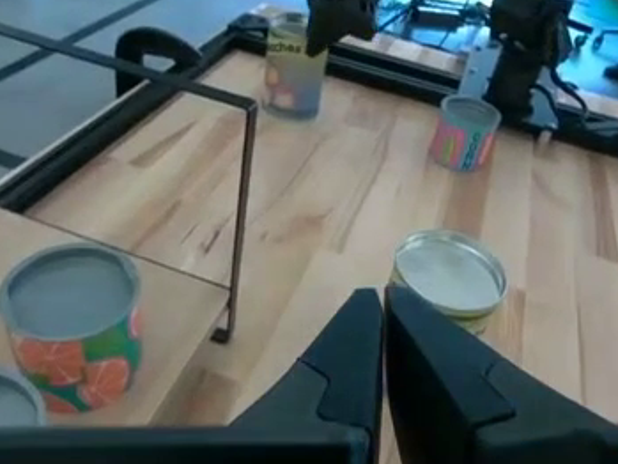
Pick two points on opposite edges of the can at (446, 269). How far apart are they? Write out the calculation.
Actual span ≈ 6.8 cm
Endpoints: (403, 243), (501, 303)
Span in pixels = √((501 - 403)² + (303 - 243)²) = 115 px
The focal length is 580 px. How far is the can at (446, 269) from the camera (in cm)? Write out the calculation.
Depth = focal length × actual span / span in pixels = 580 × 6.8 / 115 = 34.3 cm
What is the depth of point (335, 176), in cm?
57.2
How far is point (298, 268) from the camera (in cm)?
46.0
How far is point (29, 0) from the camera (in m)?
2.92
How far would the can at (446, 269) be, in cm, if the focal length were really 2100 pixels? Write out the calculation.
Depth = focal length × actual span / span in pixels = 2100 × 6.8 / 115 = 124.2 cm
